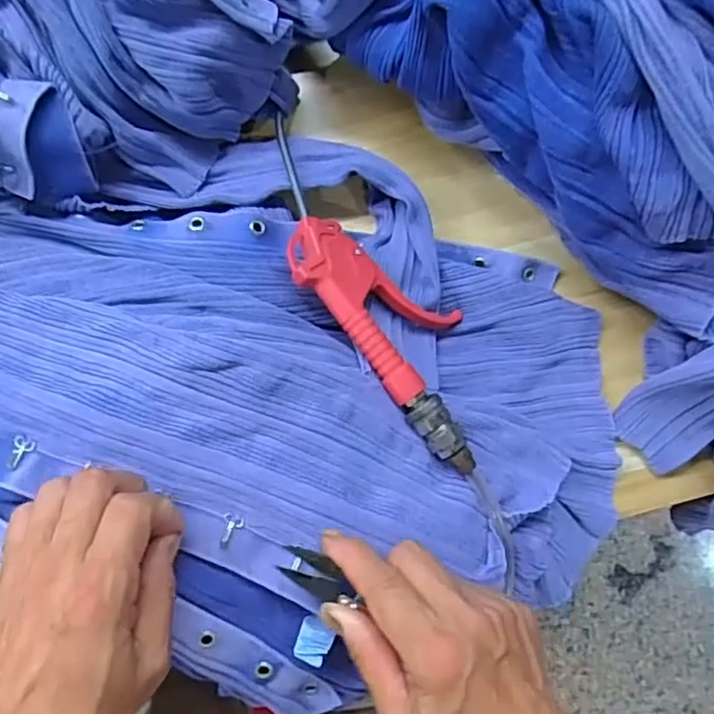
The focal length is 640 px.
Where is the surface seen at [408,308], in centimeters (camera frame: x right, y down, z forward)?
(3.3, -3.1, 41.5)

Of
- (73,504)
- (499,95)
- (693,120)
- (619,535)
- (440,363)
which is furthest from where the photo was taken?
(619,535)

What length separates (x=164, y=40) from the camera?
364 millimetres

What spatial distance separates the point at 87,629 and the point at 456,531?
0.204 m

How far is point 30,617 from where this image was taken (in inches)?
10.61

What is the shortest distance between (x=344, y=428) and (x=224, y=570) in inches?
3.95

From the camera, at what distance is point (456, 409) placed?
401mm

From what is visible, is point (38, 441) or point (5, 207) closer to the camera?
point (38, 441)

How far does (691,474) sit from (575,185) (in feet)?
0.706

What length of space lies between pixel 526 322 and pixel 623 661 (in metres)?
0.965

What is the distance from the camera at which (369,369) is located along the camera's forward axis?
0.385 metres

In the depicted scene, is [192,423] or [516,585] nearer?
[192,423]

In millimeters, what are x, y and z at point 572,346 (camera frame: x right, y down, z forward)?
(146, -7, 434)

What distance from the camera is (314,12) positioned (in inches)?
15.37

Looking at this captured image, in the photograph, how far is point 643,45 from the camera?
1.072 ft

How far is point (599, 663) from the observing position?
1.131m

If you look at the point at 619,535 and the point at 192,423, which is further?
the point at 619,535

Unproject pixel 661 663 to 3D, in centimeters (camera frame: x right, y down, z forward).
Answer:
(53.6, 54.1, 113.0)

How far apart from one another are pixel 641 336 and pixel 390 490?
216mm

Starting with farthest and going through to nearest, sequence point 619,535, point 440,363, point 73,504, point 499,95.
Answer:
point 619,535, point 440,363, point 499,95, point 73,504

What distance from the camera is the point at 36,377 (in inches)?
13.69

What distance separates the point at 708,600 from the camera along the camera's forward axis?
1.140 m

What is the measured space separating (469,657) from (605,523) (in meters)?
0.200
